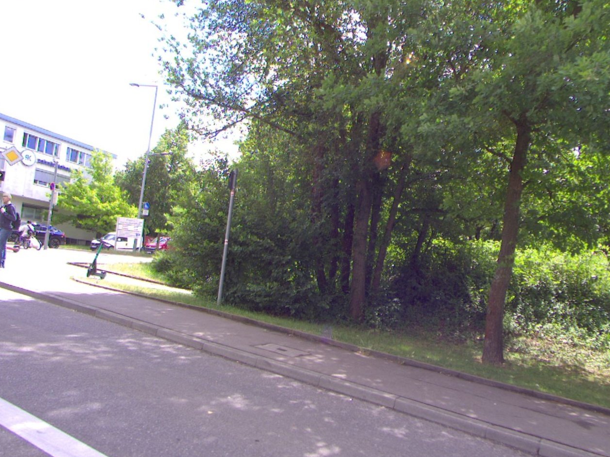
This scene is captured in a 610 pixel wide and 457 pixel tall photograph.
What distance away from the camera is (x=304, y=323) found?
34.6ft

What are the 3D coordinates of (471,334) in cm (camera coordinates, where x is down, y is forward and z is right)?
(247, 1118, 402)

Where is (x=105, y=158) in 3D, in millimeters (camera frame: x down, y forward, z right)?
(-7387, 55564, -22171)

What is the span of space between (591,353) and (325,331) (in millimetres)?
5845

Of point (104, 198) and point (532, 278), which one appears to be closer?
point (532, 278)

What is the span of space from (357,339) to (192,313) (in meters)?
3.20

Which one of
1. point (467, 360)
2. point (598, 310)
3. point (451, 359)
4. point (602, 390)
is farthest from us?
point (598, 310)

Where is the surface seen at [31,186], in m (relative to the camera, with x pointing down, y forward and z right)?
(-3.80, 47.97, -26.15)

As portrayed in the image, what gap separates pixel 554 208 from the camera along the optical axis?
1004 centimetres

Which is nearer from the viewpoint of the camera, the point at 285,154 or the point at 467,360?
the point at 467,360

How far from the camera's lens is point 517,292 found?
12.3 meters

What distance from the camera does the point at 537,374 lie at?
789 cm

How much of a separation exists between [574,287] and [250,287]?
8.37 metres

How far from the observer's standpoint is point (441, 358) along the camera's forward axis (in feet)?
25.3

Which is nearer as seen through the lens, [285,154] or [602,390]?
[602,390]

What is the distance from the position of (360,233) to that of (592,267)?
621cm

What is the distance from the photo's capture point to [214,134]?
12.3 meters

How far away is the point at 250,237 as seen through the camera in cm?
1169

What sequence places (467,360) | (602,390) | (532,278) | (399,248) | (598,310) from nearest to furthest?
(602,390)
(467,360)
(598,310)
(532,278)
(399,248)

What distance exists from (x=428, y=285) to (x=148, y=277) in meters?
13.8

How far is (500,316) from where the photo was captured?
8.52 metres

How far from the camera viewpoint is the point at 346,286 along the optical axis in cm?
1285

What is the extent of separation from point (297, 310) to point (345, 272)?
8.91 ft
